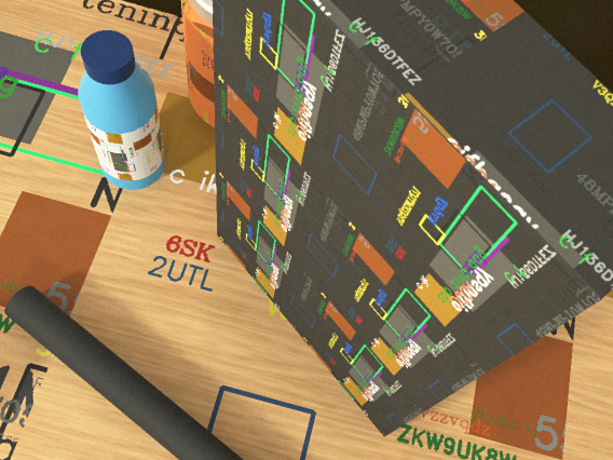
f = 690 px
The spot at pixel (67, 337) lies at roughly 0.447 m from the camera.
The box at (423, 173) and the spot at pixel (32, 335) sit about 0.321 m from each other.
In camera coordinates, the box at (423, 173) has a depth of 0.236 m.
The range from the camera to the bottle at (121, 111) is 0.434 m.
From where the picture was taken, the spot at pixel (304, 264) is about 0.391 m away.
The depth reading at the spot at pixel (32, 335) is 0.453 m.
